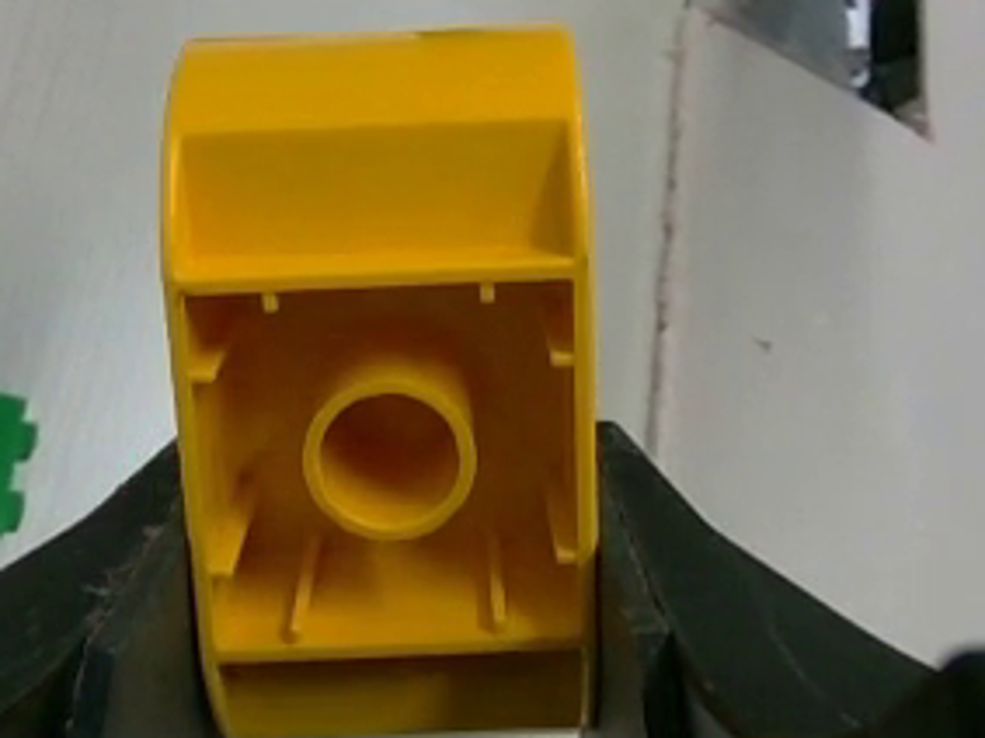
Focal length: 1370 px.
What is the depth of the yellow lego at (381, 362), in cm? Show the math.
True size: about 5.7 cm
Opposite edges: (368, 39), (397, 731)
Size in pixels = sqrt((397 - 368)^2 + (731 - 39)^2) = 693 px
Distance from the camera = focal length * true size / size in pixels = 1370 * 5.7 / 693 = 11.3 cm
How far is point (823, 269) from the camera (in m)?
0.500
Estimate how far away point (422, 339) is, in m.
0.109
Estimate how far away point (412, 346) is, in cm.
10.9
